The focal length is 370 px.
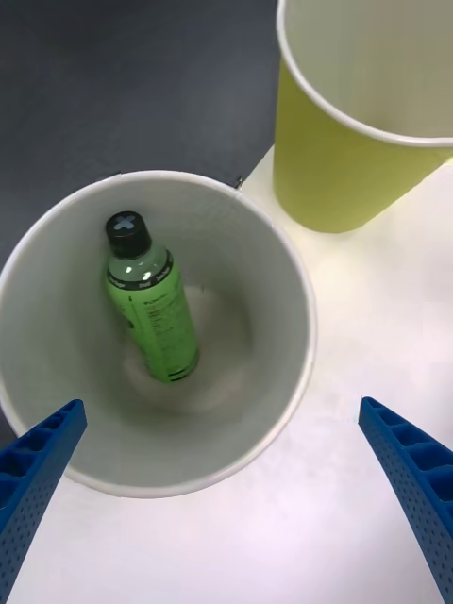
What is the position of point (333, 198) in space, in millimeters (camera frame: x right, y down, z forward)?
(113, -110, 385)

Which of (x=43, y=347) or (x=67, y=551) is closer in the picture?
(x=43, y=347)

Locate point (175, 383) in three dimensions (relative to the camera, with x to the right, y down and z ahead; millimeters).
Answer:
(-60, 96, 446)

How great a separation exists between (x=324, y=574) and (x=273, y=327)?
30.0 centimetres

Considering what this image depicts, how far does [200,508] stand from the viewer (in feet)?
1.382

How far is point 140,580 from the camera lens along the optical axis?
0.406 meters

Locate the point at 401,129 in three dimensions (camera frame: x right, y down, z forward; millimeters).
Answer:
(213, -211, 444)

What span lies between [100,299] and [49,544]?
0.953 ft

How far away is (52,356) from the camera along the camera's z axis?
0.929 ft

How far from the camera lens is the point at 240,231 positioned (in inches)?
11.17

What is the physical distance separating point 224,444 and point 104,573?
28.4 centimetres

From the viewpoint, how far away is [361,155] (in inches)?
11.46

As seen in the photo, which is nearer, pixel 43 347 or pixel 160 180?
pixel 160 180

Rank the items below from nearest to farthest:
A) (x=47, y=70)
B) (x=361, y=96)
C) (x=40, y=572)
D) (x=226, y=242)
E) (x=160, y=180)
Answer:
(x=160, y=180) → (x=226, y=242) → (x=40, y=572) → (x=361, y=96) → (x=47, y=70)

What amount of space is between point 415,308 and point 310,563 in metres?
0.327

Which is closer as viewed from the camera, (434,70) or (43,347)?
(43,347)

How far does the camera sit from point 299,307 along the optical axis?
0.246 metres

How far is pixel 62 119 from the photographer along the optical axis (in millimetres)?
1004

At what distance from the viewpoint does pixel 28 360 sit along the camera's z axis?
0.254 m

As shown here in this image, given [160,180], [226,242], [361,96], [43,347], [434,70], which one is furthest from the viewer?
[361,96]

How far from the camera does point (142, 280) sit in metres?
0.291

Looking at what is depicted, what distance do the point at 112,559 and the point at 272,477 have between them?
0.200 meters

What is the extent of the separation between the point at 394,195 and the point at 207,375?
11.29 inches
